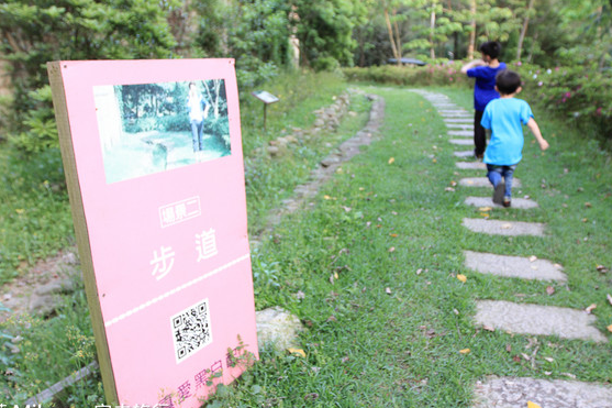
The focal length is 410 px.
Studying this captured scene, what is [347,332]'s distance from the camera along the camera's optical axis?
276cm

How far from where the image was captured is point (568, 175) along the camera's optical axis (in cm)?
552

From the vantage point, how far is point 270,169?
5.58 metres

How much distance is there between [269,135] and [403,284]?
439cm

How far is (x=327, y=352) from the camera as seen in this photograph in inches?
102

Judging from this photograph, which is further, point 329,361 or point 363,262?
point 363,262

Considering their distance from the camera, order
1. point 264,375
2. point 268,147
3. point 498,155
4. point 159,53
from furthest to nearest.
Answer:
point 268,147, point 159,53, point 498,155, point 264,375

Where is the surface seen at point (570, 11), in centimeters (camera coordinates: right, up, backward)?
(552, 401, -845)

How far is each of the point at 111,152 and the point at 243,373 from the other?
1396 mm

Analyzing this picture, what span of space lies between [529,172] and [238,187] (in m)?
5.08

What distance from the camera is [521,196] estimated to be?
4.98 m

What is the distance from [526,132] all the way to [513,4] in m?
21.1

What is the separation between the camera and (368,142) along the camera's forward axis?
751 cm

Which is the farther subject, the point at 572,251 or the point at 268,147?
the point at 268,147

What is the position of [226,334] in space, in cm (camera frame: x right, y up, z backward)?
(-41, -67, -215)

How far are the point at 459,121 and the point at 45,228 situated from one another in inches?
313

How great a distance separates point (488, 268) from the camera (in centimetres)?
346

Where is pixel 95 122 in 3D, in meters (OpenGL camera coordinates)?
(-0.71, 0.27, -1.41)

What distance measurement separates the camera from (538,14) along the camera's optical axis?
2425cm

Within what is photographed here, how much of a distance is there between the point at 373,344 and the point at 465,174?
12.4 feet

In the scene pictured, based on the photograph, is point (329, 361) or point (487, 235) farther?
point (487, 235)

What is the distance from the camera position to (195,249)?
1.88 metres

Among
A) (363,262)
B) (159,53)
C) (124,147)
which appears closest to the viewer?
(124,147)
